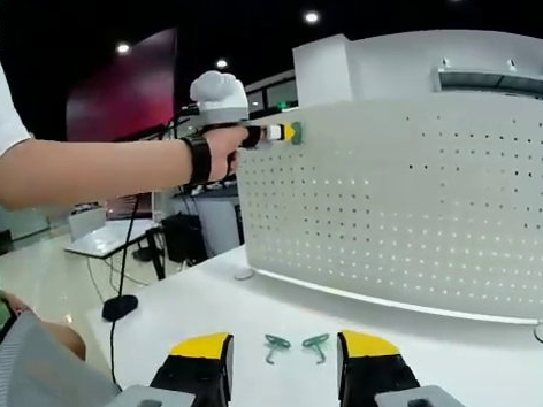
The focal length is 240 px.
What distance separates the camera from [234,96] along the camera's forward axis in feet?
0.989

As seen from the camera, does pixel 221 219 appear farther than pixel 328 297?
Yes

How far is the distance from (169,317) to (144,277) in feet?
7.576

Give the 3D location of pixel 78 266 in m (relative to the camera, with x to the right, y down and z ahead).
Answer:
(-2.993, 0.886, 2.784)

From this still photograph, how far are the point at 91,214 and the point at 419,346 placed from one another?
4.239 m

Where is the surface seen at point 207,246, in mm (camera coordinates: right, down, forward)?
(-727, 481, 2662)

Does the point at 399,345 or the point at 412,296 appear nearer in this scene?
the point at 399,345

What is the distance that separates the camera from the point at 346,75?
93.32 inches

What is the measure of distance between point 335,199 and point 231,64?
4134mm

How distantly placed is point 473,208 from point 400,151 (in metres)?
0.149

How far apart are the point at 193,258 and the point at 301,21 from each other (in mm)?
3323

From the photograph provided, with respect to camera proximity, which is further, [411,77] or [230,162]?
[411,77]

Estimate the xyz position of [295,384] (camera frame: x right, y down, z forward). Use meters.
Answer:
(0.028, 0.235, 0.252)

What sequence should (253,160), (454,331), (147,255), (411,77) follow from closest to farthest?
(454,331) < (253,160) < (411,77) < (147,255)

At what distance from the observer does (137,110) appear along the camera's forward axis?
2.115 ft

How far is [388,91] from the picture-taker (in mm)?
2354

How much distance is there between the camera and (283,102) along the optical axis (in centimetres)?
377.2

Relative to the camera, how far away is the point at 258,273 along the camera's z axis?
2.006 feet

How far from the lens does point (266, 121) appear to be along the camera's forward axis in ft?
1.633

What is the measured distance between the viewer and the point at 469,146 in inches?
10.36

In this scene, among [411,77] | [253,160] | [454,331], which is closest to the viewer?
[454,331]

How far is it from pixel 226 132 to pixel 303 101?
2775 millimetres

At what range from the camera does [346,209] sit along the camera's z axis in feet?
1.386
